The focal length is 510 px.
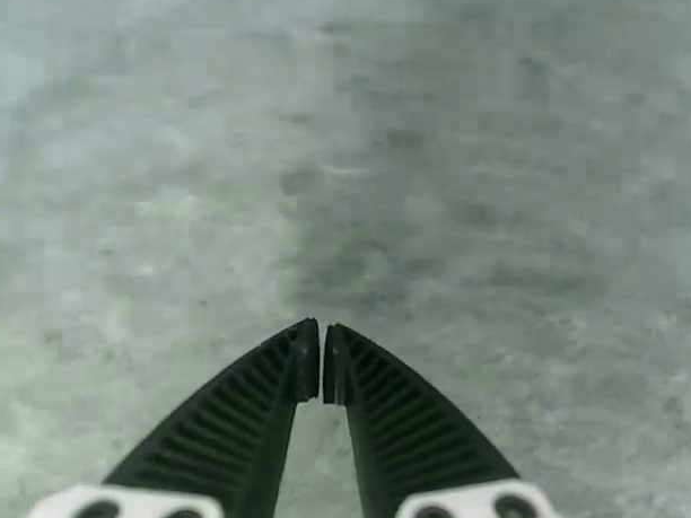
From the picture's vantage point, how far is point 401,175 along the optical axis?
0.403 feet

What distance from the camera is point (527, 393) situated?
0.447 feet

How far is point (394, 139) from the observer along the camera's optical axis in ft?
0.40

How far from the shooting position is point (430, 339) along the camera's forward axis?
134 millimetres

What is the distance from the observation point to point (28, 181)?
0.13m

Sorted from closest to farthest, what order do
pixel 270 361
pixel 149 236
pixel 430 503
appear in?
pixel 430 503 → pixel 270 361 → pixel 149 236

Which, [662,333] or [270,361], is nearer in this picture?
[270,361]

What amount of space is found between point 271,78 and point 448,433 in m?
0.09

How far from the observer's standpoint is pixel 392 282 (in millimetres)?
130

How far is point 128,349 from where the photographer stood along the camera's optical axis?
0.450 ft

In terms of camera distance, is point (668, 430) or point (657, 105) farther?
point (668, 430)

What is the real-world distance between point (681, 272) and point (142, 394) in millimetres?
142

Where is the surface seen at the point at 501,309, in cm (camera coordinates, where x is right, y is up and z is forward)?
(4.0, -1.3, 13.1)

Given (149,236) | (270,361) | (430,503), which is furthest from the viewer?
(149,236)

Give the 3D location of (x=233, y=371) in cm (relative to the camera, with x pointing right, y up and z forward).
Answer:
(-2.3, -2.3, 10.4)

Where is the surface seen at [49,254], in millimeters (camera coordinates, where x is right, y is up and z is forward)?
(-76, 1, 131)

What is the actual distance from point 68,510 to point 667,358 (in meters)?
0.14

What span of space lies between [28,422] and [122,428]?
27mm

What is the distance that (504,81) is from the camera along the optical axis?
117 millimetres

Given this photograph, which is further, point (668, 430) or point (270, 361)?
point (668, 430)

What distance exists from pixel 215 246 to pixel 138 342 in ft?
0.11

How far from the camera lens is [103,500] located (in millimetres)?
72

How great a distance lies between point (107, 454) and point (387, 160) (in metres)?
0.11
